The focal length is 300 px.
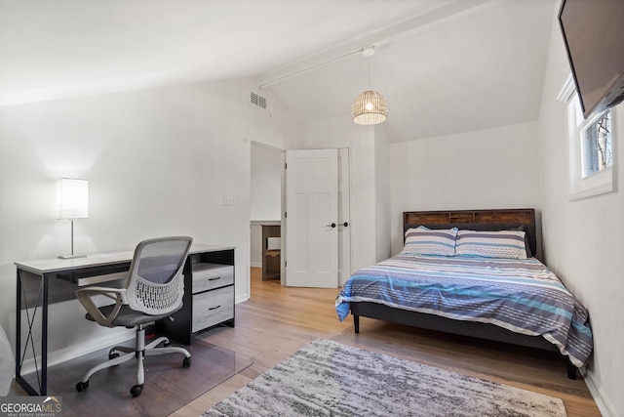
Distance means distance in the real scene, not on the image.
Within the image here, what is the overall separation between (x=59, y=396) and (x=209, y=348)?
0.88 metres

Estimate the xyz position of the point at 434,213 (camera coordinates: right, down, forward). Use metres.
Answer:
(1.79, 0.07, 4.45)

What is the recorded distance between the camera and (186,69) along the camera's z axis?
8.29 ft

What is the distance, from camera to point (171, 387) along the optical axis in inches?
70.9

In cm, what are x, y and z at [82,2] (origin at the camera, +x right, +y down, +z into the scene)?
(-95, -85, 126)

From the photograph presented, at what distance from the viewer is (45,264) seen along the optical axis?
1.85 m

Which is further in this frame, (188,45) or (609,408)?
(188,45)

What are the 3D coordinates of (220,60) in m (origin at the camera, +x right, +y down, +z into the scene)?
(-0.78, -1.27, 2.59)

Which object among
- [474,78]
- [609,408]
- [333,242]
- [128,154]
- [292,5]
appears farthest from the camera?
[333,242]

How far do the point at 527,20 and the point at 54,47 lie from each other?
355cm

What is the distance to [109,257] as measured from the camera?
2.13 meters

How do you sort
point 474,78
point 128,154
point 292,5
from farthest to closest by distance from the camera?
point 474,78, point 128,154, point 292,5

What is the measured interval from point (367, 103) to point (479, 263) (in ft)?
6.46

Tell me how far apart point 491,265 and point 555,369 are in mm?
1119

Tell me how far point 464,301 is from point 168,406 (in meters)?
1.95

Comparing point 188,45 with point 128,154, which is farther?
point 128,154

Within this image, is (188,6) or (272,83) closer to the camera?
(188,6)

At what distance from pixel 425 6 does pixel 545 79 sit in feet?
5.49

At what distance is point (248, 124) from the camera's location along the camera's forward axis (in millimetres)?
3773

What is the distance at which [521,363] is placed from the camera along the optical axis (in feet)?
6.79

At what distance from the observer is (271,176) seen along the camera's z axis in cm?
589

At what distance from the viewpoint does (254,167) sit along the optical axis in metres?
5.84

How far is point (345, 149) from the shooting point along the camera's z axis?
4438mm
